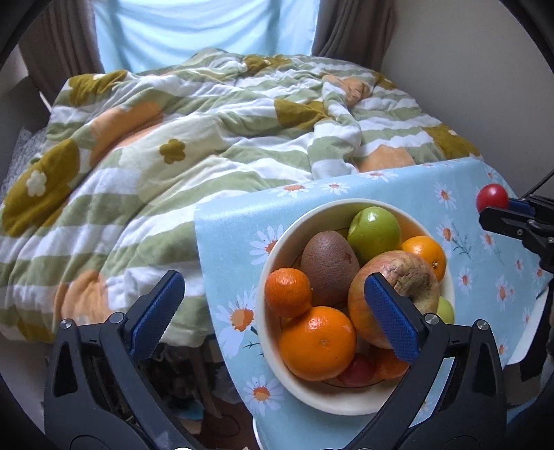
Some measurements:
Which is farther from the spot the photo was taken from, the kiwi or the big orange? The kiwi
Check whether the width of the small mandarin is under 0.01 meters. No
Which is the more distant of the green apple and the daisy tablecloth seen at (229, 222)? The daisy tablecloth
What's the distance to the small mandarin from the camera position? 0.134 meters
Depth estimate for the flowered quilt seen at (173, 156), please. 0.461 meters
